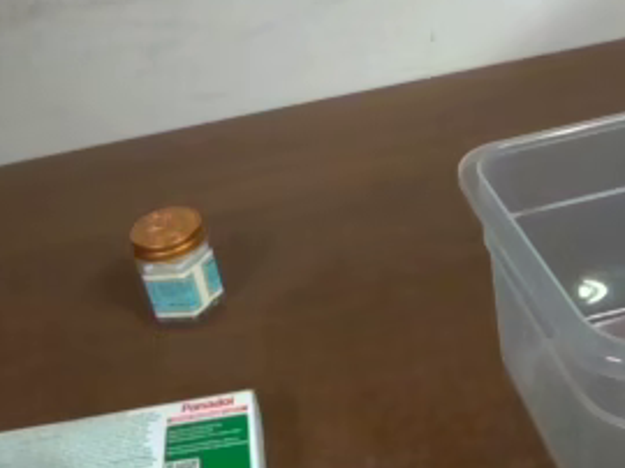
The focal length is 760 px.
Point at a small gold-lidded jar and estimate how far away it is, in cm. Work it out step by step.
Location: (172, 246)
Endpoints: (161, 209), (192, 318)
Apparent size = sqrt((192 - 161)^2 + (318 - 209)^2) = 113 px
Actual size: about 6.1 cm
Depth = focal length * actual size / apparent size = 760 * 6.1 / 113 = 41.0 cm
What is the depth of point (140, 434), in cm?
30.7
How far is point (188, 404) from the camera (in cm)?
31.7
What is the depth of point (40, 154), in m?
0.65
